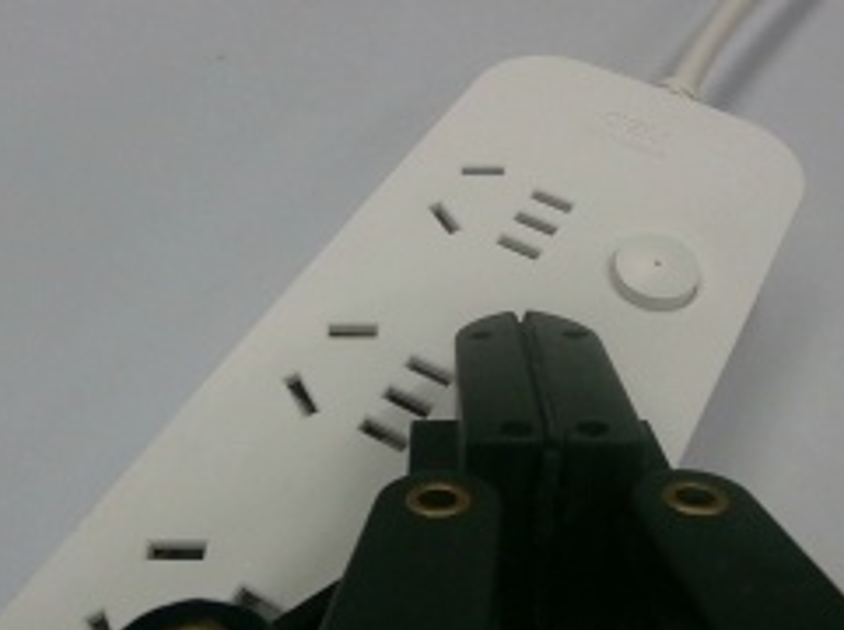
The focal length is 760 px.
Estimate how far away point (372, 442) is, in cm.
11.1
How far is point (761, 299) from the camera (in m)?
0.167
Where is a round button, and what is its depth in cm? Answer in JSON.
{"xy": [656, 271], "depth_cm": 12.7}
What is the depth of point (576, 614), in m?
0.086
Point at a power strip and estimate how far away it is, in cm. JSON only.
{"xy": [590, 201], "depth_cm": 13.7}
